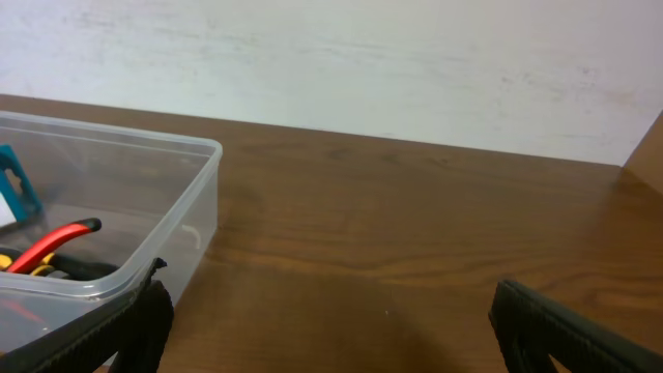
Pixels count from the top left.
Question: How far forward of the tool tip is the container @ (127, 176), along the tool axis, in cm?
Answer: 23.8cm.

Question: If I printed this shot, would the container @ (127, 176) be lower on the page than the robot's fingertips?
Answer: No.

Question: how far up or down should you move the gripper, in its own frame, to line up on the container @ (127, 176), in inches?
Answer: Down 2.4in.

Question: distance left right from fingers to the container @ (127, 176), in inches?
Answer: Left 8.1in.

